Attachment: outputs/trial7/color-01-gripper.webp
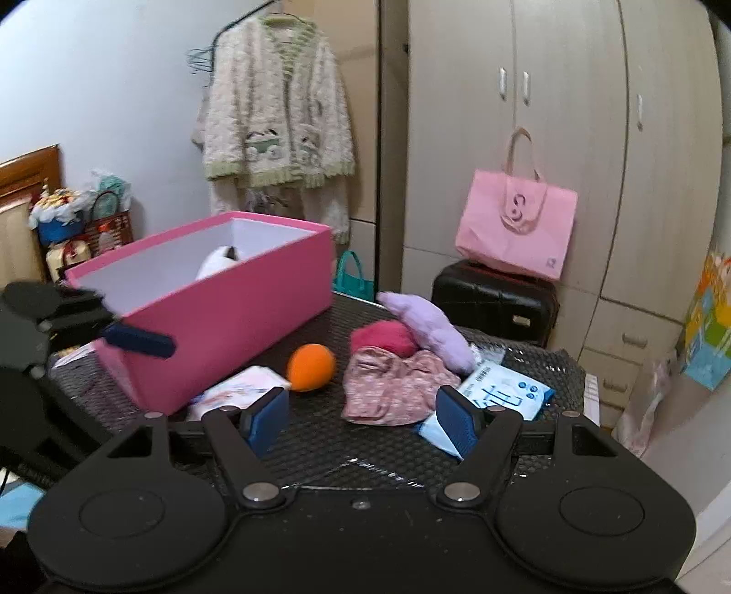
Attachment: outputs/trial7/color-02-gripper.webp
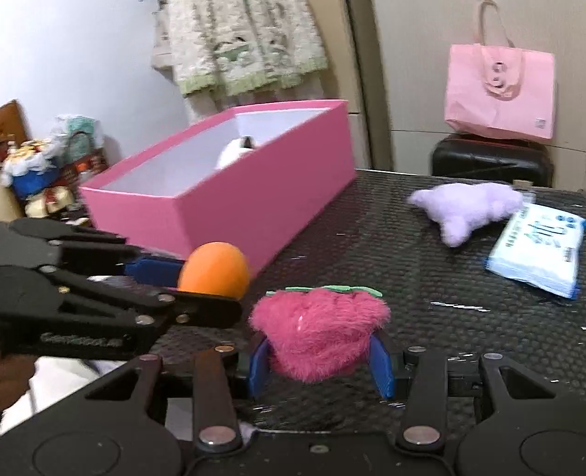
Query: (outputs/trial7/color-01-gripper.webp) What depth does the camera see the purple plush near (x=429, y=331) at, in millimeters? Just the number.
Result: 320
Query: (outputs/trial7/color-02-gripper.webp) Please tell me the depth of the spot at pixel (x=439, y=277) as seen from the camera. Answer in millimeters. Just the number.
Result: 266
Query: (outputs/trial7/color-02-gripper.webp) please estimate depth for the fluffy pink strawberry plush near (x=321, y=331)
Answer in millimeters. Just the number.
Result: 123
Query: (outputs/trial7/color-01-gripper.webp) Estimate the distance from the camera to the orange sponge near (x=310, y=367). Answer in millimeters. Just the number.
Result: 301
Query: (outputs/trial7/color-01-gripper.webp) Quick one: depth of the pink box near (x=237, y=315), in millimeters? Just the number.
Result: 319
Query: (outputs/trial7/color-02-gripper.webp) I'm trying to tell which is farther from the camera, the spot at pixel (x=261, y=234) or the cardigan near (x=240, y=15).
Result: cardigan near (x=240, y=15)
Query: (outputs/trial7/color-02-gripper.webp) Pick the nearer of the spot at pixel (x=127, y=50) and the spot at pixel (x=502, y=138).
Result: spot at pixel (x=502, y=138)
